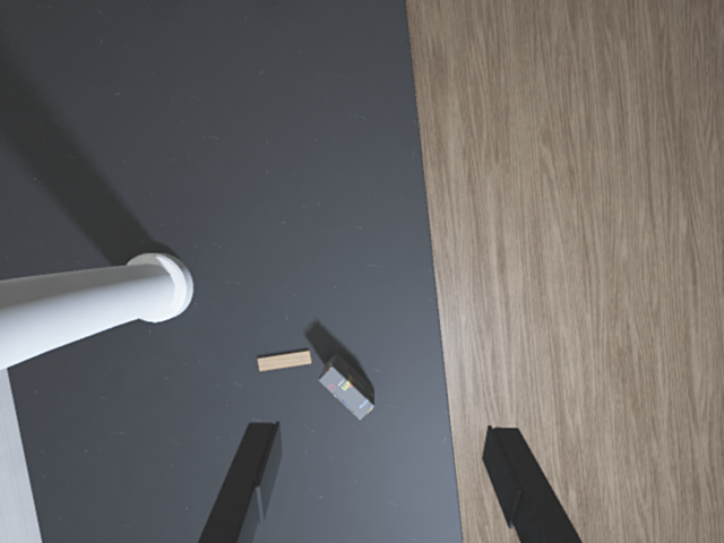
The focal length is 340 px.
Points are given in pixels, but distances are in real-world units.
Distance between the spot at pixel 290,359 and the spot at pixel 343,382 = 9.1 centimetres
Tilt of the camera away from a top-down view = 5°
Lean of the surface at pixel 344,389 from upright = 89°
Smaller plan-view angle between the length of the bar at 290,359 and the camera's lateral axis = 10°
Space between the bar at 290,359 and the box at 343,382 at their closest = 1.7 centimetres
